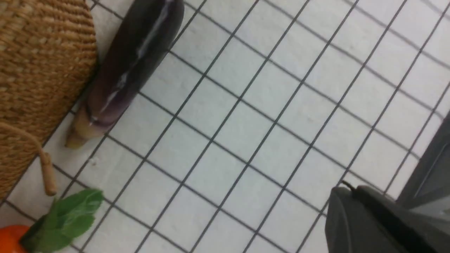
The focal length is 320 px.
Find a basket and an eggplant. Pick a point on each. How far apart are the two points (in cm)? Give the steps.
Basket: pixel (38, 63), depth ≈ 19.9 cm
Eggplant: pixel (130, 59), depth ≈ 25.8 cm
Offset in the image plane ≈ 4.2 cm
Depth offset = 25.8 - 19.9 = 5.9 cm
Distance = √(offset in the image plane² + depth offset²) = √(4.2² + 5.9²) = 7.2 cm
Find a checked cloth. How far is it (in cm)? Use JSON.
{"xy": [253, 140], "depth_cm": 29.1}
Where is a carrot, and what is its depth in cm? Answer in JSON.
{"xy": [8, 239], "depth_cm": 24.3}
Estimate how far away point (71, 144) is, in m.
0.273
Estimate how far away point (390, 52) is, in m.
0.310
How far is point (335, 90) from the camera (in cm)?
30.1
